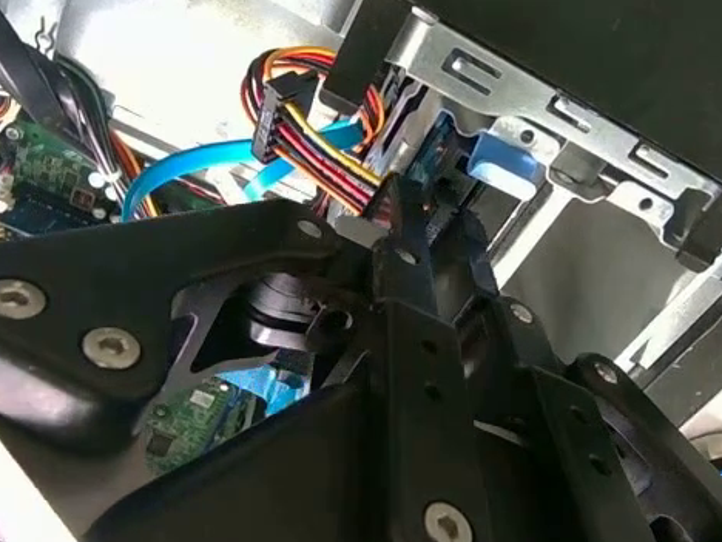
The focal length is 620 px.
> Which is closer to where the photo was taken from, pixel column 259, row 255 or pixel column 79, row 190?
Pixel column 259, row 255 is closest.
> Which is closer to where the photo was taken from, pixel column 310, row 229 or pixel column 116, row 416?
Pixel column 116, row 416 is closest.
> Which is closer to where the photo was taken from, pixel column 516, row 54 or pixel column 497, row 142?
Pixel column 516, row 54 is closest.
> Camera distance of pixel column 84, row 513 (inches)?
About 2.5 in from the camera.
